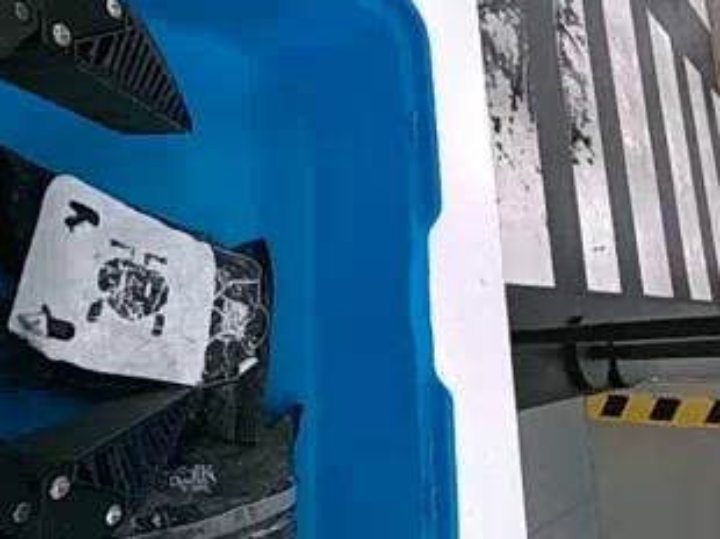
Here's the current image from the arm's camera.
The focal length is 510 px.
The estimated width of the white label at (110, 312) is 6cm.
